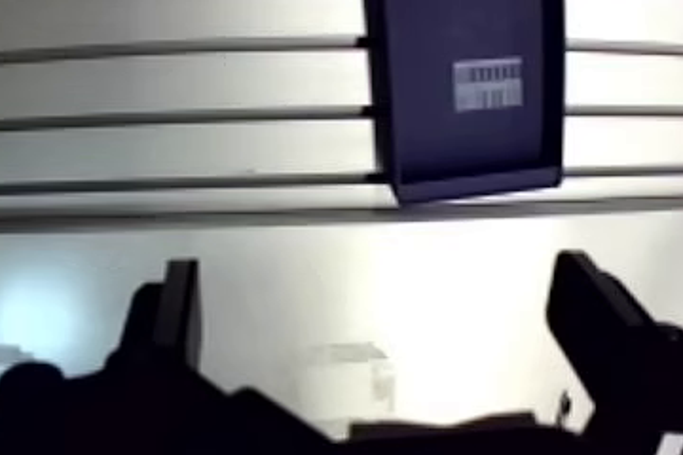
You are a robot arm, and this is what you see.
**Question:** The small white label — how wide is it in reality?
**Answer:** Approximately 0.035 meters.

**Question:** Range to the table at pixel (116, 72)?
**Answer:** Approximately 0.491 meters.

